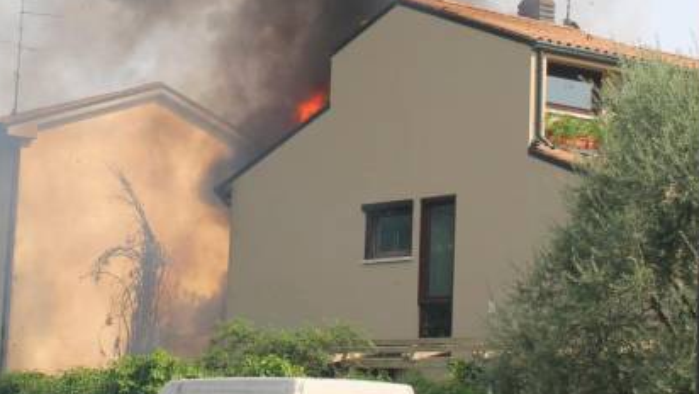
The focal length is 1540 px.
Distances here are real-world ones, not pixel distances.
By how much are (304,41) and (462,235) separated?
9.57 metres

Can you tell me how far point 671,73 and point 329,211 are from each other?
11300 mm

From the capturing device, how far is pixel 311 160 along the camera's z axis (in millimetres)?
28994

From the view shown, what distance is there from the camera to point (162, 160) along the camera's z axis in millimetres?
39913

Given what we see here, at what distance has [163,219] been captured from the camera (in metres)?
39.0

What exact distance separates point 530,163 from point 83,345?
17.5m

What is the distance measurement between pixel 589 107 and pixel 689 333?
31.1ft

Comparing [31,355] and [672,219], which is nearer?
[672,219]

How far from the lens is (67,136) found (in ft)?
126

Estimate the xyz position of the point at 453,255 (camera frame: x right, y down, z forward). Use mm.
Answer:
(1700, 955, 25213)

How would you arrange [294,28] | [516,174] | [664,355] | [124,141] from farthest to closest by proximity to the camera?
[124,141], [294,28], [516,174], [664,355]

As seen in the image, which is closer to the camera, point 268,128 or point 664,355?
point 664,355

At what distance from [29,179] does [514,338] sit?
878 inches

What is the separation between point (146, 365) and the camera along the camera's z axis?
23833 mm

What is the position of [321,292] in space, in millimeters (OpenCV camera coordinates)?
(-508, 1737, 27888)

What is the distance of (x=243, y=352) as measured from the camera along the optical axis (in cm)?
2342

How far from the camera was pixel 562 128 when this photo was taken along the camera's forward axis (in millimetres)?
24370

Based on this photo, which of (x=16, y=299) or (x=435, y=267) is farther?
(x=16, y=299)

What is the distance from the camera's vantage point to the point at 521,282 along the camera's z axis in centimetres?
1806

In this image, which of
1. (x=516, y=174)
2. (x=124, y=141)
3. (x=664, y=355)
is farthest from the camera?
(x=124, y=141)

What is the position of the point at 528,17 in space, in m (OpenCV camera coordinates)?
(3.65, -3.66, 31.61)

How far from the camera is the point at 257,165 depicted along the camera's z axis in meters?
30.4

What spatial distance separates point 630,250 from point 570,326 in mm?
1056
